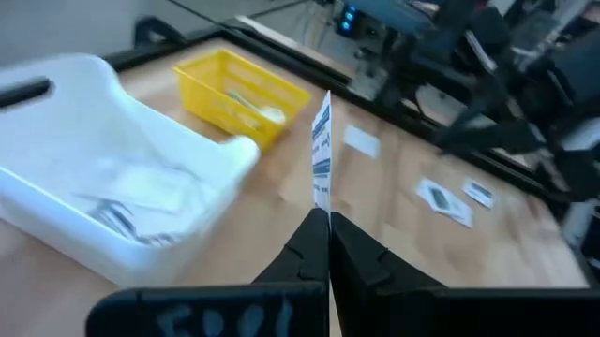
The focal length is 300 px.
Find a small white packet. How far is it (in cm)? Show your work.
Pixel: (475, 191)
Edge pixels: (465, 183), (492, 202)
Size in pixels = √((492 - 465)² + (202 - 183)²) = 33 px
True size ≈ 5.3 cm
Depth = focal length · true size / size in pixels = 300 · 5.3 / 33 = 48.2 cm
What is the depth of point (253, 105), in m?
0.463
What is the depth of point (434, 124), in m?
0.606
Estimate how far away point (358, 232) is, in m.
0.087
